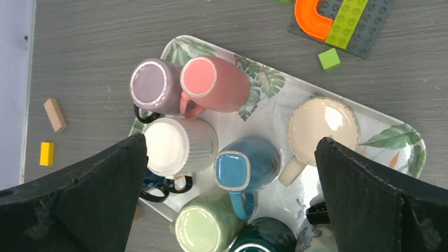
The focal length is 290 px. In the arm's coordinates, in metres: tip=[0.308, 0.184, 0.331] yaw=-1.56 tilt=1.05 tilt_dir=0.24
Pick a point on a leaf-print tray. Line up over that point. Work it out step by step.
Leaf-print tray: pixel (392, 144)
Going straight down, the gripper lands at: (291, 143)
Error right in the picture ~ 0.114 m
Error up in the picture ~ 0.001 m
Picture right, in the arm's axes = (cos(yaw), sin(yaw)) = (cos(-1.56), sin(-1.56)) = (0.011, -1.000)
Picture up, in the arm's axes = (-sin(yaw), cos(yaw)) = (1.000, 0.011)
Move = error right * picture right + error up * picture up = 0.114 * (0.011, -1.000) + 0.001 * (1.000, 0.011) = (0.002, -0.114) m
Goal = tip + move = (0.308, 0.184) + (0.002, -0.114) = (0.310, 0.070) m
Length of the move = sqrt(0.002**2 + (-0.114)**2) = 0.114 m
Already lined up (within 0.02 m)? 0.114 >= 0.02, so no
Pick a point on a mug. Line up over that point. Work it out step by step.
Mug: pixel (215, 82)
Going straight down, the gripper lands at: (291, 143)
Error right in the picture ~ -0.106 m
Error up in the picture ~ 0.081 m
Picture right, in the arm's axes = (cos(yaw), sin(yaw)) = (cos(-1.56), sin(-1.56)) = (0.011, -1.000)
Picture up, in the arm's axes = (-sin(yaw), cos(yaw)) = (1.000, 0.011)
Move = error right * picture right + error up * picture up = -0.106 * (0.011, -1.000) + 0.081 * (1.000, 0.011) = (0.080, 0.107) m
Goal = tip + move = (0.308, 0.184) + (0.080, 0.107) = (0.388, 0.291) m
Length of the move = sqrt(0.080**2 + 0.107**2) = 0.134 m
Already lined up (within 0.02 m)? 0.134 >= 0.02, so no
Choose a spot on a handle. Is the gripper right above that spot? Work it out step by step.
Handle: pixel (191, 111)
Going straight down, the gripper lands at: (291, 143)
Error right in the picture ~ -0.176 m
Error up in the picture ~ 0.052 m
Picture right, in the arm's axes = (cos(yaw), sin(yaw)) = (cos(-1.56), sin(-1.56)) = (0.011, -1.000)
Picture up, in the arm's axes = (-sin(yaw), cos(yaw)) = (1.000, 0.011)
Move = error right * picture right + error up * picture up = -0.176 * (0.011, -1.000) + 0.052 * (1.000, 0.011) = (0.050, 0.177) m
Goal = tip + move = (0.308, 0.184) + (0.050, 0.177) = (0.358, 0.361) m
Length of the move = sqrt(0.050**2 + 0.177**2) = 0.184 m
Lined up (within 0.02 m)? 0.184 >= 0.02, so no
